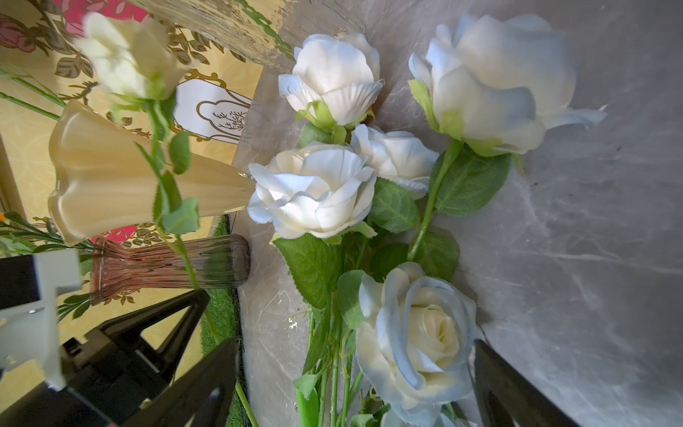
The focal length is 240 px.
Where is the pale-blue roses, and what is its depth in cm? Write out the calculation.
Position in the image: (310, 190)
Edges: (255, 191), (373, 190)
Size in pixels = sqrt((373 - 255)^2 + (191 - 190)^2) = 118 px
Real size ≈ 7.5 cm
Depth = focal length * real size / size in pixels = 240 * 7.5 / 118 = 15.3 cm
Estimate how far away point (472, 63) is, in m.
0.110
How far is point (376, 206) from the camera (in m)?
0.176
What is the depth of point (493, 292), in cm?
15.2
